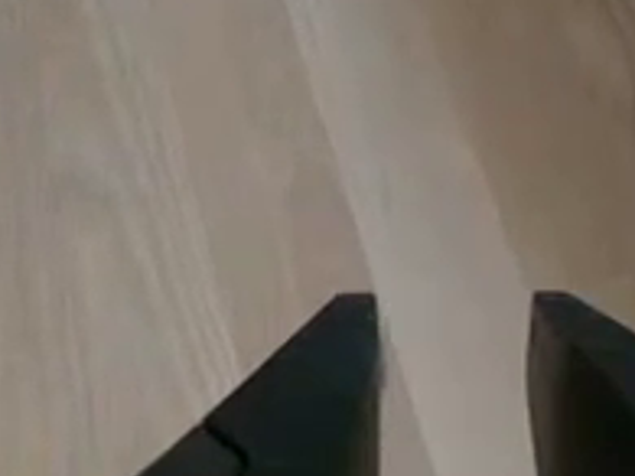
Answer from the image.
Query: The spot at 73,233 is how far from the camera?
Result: Approx. 0.351 metres
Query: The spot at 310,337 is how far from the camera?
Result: Approx. 0.094 metres
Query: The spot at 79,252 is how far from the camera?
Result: Approx. 0.348 metres
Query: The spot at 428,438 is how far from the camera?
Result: Approx. 0.319 metres
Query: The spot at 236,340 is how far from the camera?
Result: Approx. 0.334 metres
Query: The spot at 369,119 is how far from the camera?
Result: Approx. 0.363 metres
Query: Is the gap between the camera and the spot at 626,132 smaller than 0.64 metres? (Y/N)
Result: Y
